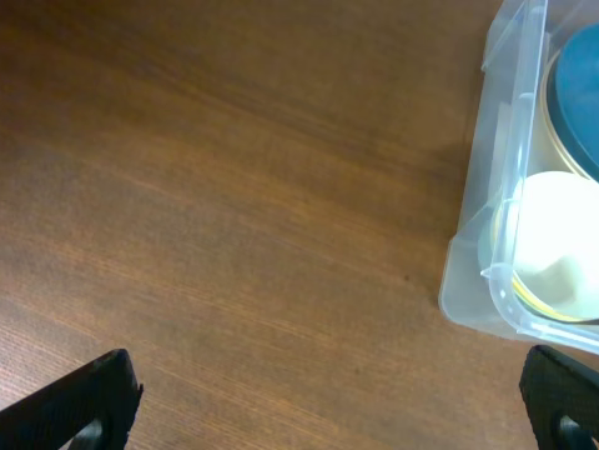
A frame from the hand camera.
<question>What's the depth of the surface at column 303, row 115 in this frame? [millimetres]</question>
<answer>399 mm</answer>
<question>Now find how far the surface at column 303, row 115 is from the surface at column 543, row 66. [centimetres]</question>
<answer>28 cm</answer>
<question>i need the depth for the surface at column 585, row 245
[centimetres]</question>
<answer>33 cm</answer>
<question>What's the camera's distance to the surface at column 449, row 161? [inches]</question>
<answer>15 in</answer>
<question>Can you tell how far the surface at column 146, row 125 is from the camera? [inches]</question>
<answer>15 in</answer>
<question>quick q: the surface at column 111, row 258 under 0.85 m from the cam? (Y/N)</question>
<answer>Y</answer>
